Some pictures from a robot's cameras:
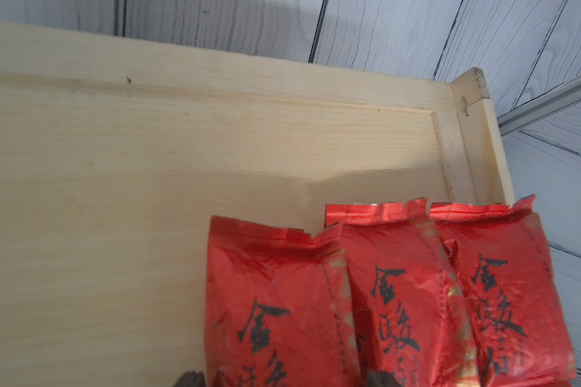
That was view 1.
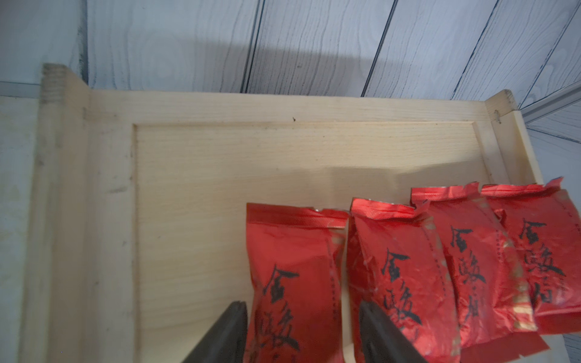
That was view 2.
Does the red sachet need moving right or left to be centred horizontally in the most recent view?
left

